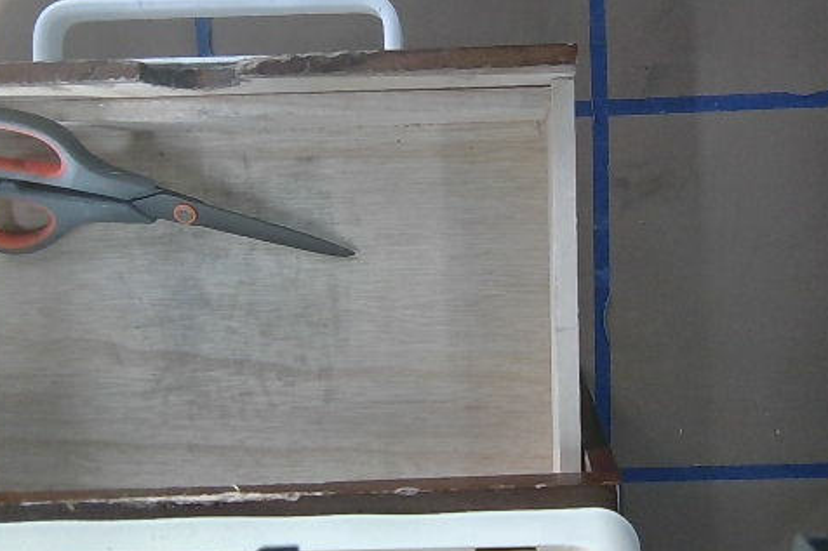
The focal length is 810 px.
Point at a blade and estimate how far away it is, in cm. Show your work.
Position in the image: (167, 205)
Edges: (138, 200), (332, 241)
Size in the image = √((332 − 138)² + (241 − 200)²) = 198 px
Physical size ≈ 9.1 cm
Depth = focal length × physical size / size in the image = 810 × 9.1 / 198 = 37.2 cm
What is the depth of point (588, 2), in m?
0.488
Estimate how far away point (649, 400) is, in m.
0.520
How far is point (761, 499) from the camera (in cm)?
52.6
